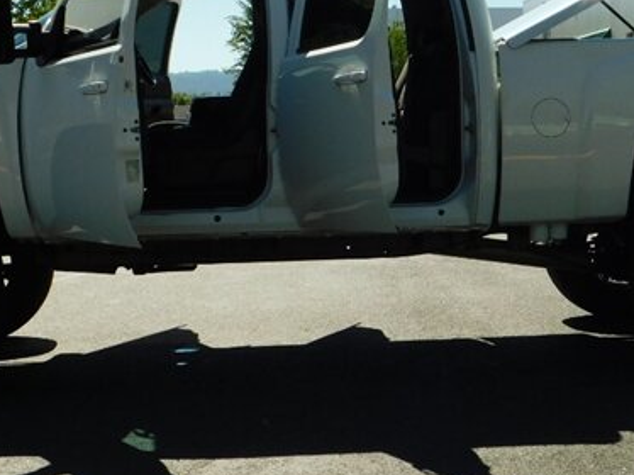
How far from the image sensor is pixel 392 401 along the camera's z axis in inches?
233

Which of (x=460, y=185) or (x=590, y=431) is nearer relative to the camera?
(x=590, y=431)

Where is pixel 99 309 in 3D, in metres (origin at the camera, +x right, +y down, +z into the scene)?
(-1.56, 0.51, 9.10)

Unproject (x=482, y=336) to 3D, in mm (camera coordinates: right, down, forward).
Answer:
(988, 589, 7512)

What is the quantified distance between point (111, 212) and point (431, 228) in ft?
5.34

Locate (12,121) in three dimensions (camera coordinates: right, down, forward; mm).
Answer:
(-1482, -567, 6119)

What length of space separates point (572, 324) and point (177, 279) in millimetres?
4111

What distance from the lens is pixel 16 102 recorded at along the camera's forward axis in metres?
6.13

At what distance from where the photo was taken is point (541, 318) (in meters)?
8.14

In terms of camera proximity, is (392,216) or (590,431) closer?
(590,431)

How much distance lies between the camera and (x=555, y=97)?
247 inches

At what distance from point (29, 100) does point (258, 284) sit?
4.31 meters

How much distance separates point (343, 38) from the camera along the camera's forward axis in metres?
6.02

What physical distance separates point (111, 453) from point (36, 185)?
1.58 metres

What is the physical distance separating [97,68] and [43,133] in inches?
17.6

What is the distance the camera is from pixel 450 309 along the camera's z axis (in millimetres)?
8541

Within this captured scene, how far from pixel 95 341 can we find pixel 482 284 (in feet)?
11.2

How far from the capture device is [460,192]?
6.45 metres

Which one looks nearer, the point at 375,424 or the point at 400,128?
the point at 375,424

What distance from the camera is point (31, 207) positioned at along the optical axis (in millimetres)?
6173

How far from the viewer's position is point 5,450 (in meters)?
5.22
